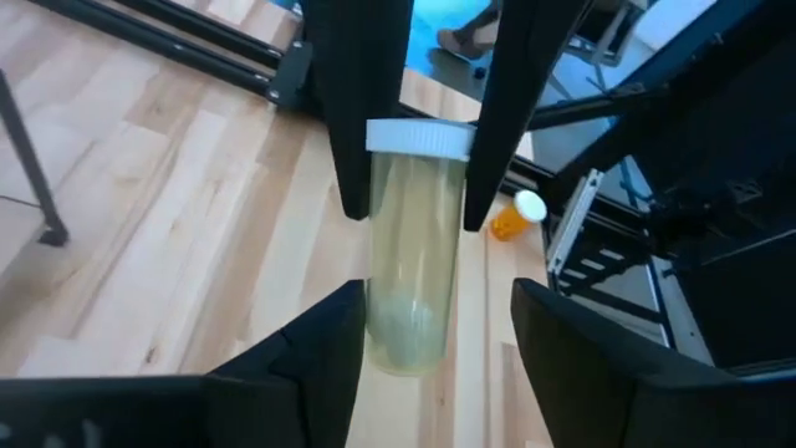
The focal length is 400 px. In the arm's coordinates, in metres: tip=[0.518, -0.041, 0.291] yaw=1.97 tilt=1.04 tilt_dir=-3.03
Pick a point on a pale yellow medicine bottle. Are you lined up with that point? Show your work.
Pale yellow medicine bottle: at (409, 250)
Spot straight below the gripper: (439, 298)
Error right in the image ≈ -0.016 m
Error up in the image ≈ 0.003 m
Image right, in the arm's axes = (cos(yaw), sin(yaw)) = (cos(1.97), sin(1.97)) = (-0.389, 0.921)
Image up, in the arm's axes = (-sin(yaw), cos(yaw)) = (-0.921, -0.389)
Move = error right × image right + error up × image up = -0.016 × (-0.389, 0.921) + 0.003 × (-0.921, -0.389) = (0.003, -0.016) m
New position = tip + move = (0.518, -0.041) + (0.003, -0.016) = (0.521, -0.057) m
Distance to move = √(0.003² + (-0.016)²) = 0.016 m
Lined up (within 0.02 m)? 0.016 < 0.02, so yes
